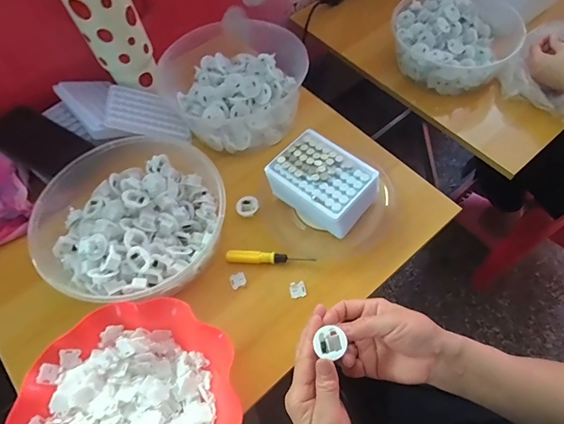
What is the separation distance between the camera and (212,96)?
0.621 m

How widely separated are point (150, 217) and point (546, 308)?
107.3 centimetres

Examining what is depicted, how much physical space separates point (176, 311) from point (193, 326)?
2.7 cm

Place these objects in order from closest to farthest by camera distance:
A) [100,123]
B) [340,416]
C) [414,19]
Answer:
[340,416]
[100,123]
[414,19]

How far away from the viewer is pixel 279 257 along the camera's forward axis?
0.504 m

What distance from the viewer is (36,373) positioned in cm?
41.2

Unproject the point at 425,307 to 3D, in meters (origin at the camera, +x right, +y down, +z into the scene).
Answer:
(0.419, 0.277, 1.024)

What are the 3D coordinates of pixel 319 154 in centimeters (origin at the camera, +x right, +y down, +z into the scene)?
(5.4, -7.9, 52.0)

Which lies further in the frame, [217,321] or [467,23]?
[467,23]

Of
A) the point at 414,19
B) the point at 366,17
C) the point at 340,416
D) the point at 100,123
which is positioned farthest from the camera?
the point at 366,17

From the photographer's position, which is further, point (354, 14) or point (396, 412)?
point (354, 14)

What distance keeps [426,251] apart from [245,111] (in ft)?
2.370

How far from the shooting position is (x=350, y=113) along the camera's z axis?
89.4 cm

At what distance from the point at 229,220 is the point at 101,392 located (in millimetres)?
260

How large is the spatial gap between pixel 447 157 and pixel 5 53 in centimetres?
118.3

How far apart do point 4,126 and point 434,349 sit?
69.1 cm

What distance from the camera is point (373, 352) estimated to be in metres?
0.385

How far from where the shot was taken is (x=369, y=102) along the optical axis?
2.787 ft

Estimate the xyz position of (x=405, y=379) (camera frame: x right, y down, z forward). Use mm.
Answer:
(125, 170, 355)

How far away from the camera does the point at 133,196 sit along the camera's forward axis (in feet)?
1.695

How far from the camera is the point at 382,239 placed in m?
0.533

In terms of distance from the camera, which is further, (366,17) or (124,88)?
(366,17)

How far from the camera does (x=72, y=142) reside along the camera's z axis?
0.630 meters
